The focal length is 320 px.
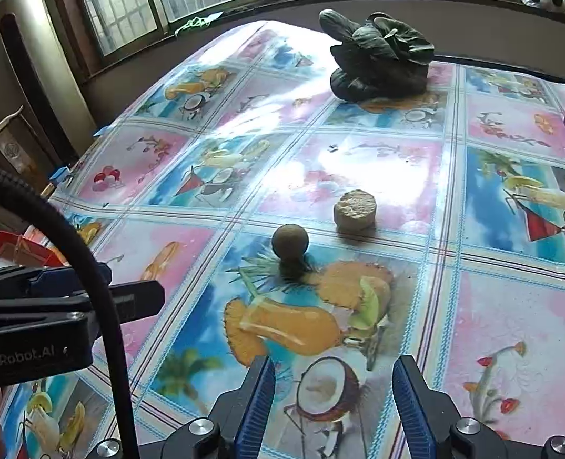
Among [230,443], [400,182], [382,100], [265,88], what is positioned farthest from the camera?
[265,88]

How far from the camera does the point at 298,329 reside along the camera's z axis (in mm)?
167

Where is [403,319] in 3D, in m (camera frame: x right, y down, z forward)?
(0.062, 0.046, 0.154)

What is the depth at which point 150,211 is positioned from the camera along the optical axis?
0.301 metres

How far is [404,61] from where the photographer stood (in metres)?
0.351

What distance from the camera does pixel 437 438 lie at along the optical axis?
6.1 centimetres

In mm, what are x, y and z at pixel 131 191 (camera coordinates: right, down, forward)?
(-180, -50, 355)

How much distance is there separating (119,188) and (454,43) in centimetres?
117.1

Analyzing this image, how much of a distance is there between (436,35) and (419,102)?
3.011 feet

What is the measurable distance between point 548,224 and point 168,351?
26.6 cm

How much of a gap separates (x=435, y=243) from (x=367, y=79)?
26.9cm

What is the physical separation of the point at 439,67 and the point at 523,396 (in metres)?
0.492

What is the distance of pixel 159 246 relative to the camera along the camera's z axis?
0.837 ft

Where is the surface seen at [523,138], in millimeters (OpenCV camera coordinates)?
(233, -104, 251)

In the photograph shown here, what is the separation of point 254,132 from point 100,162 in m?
0.229

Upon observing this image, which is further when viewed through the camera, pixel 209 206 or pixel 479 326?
pixel 209 206

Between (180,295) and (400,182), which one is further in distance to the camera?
(400,182)

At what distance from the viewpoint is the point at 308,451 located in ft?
0.391

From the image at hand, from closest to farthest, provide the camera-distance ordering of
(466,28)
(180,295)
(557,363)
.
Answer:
1. (557,363)
2. (180,295)
3. (466,28)

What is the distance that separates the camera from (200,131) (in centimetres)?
40.5

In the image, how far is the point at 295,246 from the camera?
7.55 inches

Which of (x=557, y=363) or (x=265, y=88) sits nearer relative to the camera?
(x=557, y=363)

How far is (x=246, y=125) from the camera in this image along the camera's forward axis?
0.384 metres
